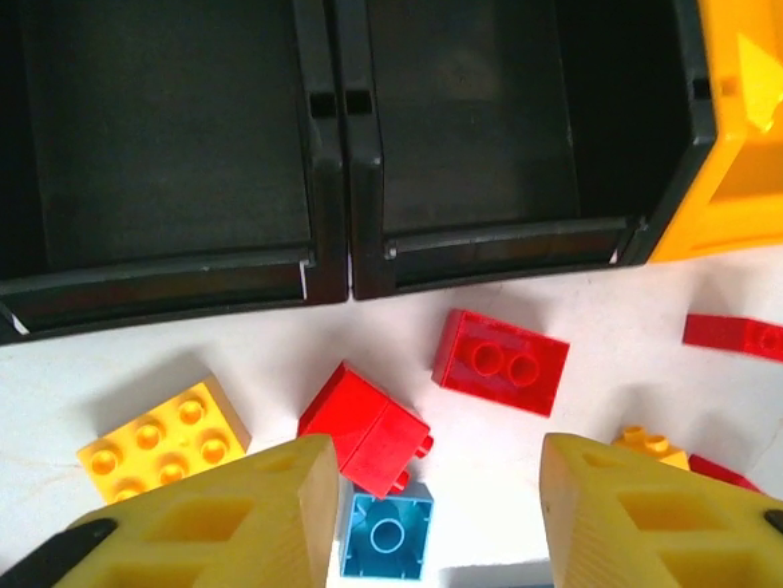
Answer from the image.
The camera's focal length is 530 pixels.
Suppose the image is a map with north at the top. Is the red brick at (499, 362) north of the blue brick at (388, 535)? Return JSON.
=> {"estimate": "yes"}
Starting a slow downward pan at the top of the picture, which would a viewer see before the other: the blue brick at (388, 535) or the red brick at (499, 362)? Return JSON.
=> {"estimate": "the red brick"}
